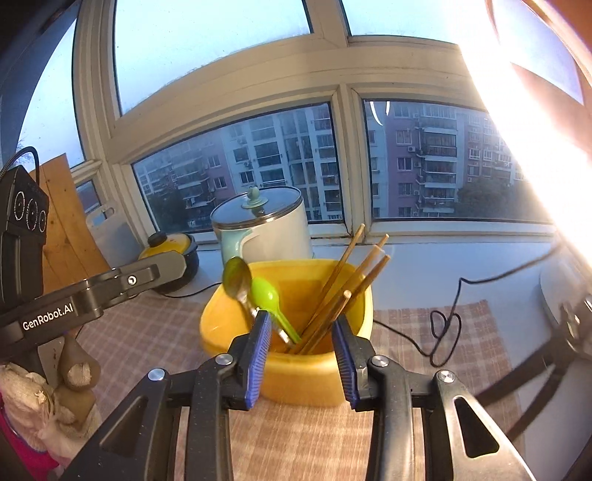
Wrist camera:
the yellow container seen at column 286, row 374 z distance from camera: 6 in.
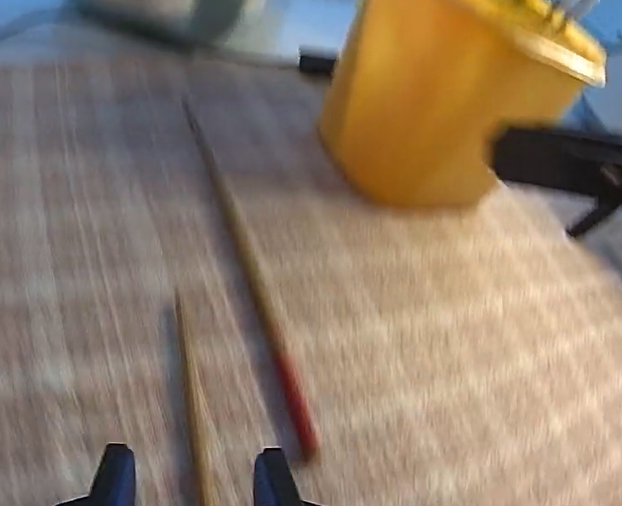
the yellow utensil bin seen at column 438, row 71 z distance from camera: 9 in.
